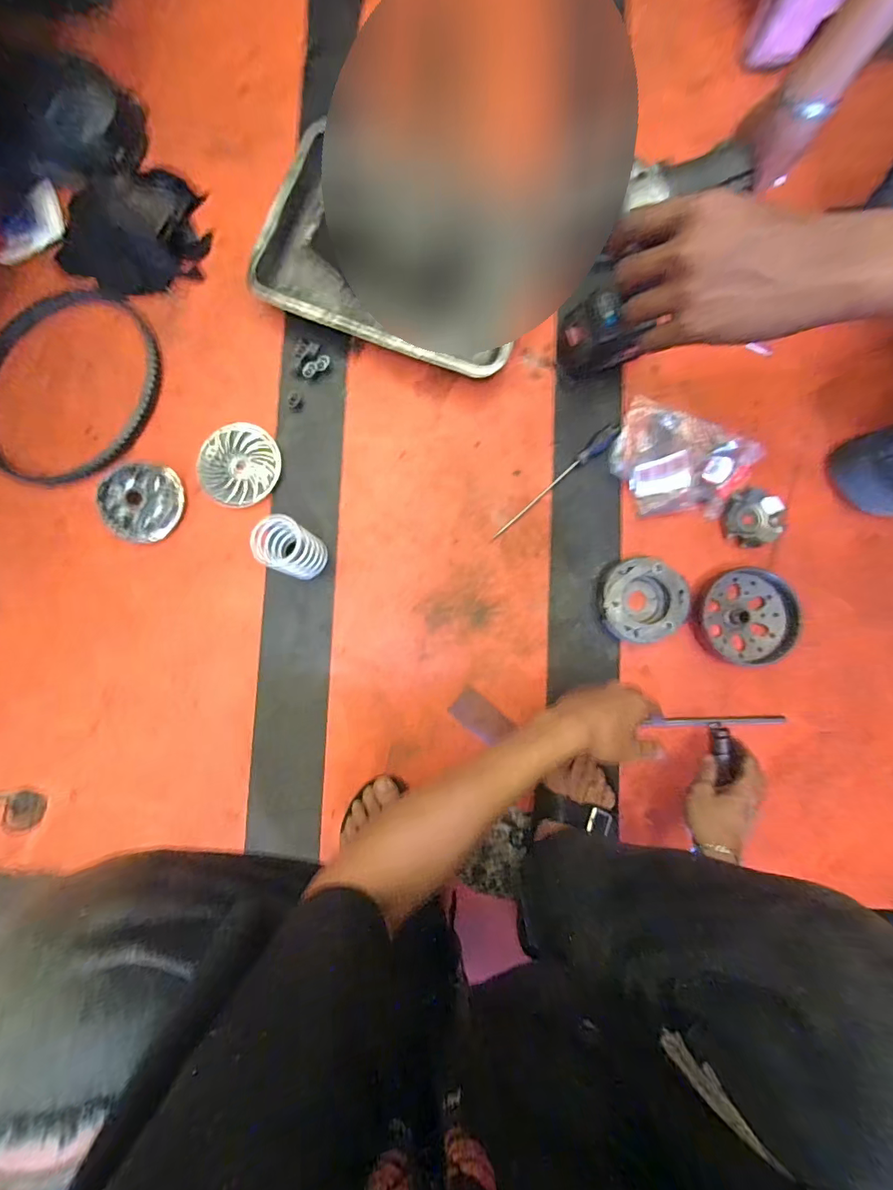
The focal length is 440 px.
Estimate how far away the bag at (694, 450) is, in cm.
61.4
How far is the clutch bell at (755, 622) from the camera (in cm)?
60.5
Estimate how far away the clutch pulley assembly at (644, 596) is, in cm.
60.6
